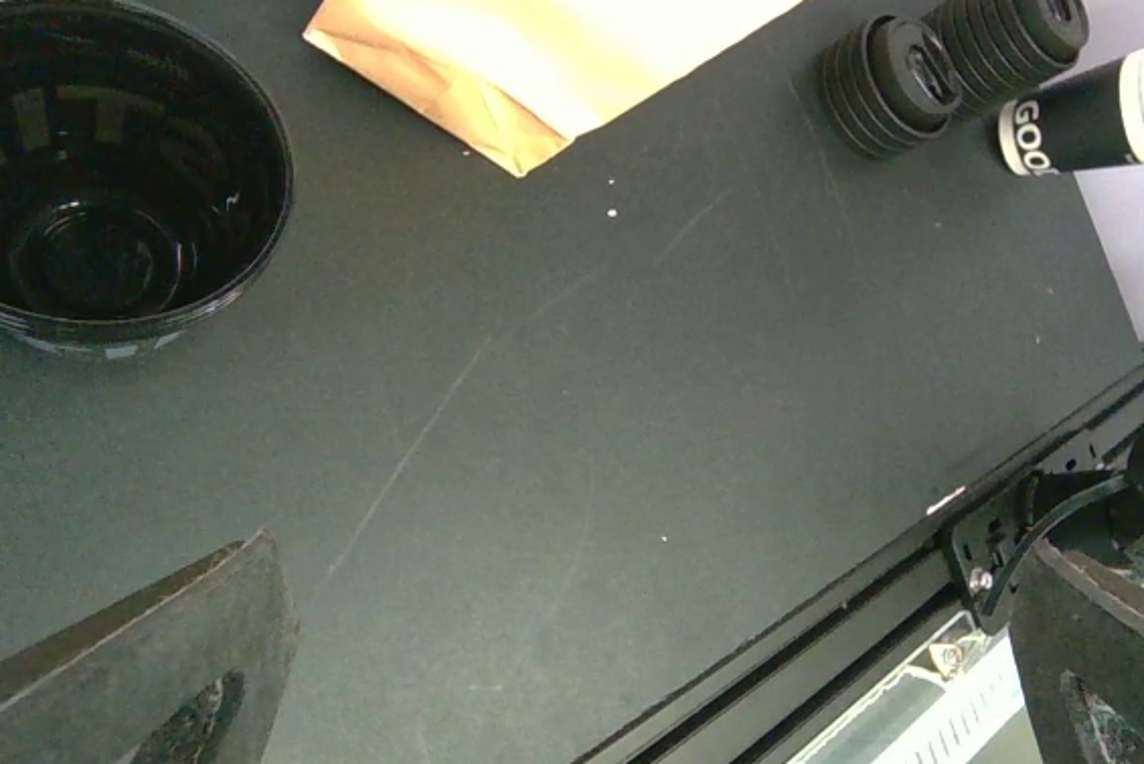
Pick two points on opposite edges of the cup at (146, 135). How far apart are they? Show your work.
Actual size ≈ 8.8 cm
Edges: (146, 9), (146, 345)
Size in pixels = 345 - 9 = 336 px
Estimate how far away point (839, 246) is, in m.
0.502
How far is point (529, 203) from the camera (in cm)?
38.2
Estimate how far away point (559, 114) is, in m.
0.328
